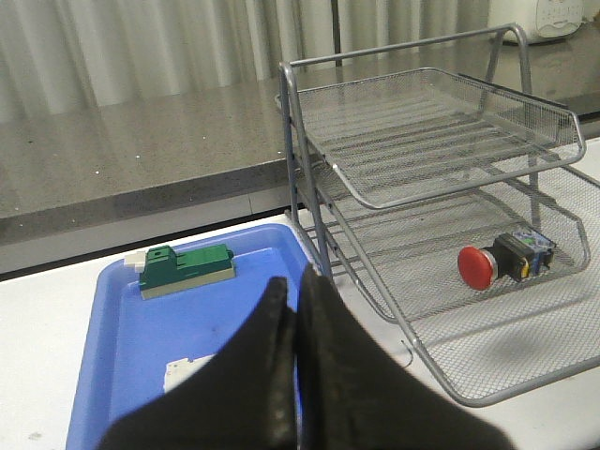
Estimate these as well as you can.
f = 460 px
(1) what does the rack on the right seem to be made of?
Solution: it looks like metal wire mesh.
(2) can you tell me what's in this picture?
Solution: a white surface holds a blue tray with a green object in it, next to a two-level mesh rack with a red and black item on it, with a dark gripper shape in front.
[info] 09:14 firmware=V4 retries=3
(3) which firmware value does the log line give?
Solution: it's V4
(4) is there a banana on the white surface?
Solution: no, there's no banana there.
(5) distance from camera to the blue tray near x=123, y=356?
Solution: Seen from the camera, the blue tray near x=123, y=356 lies at a depth of 504 mm.
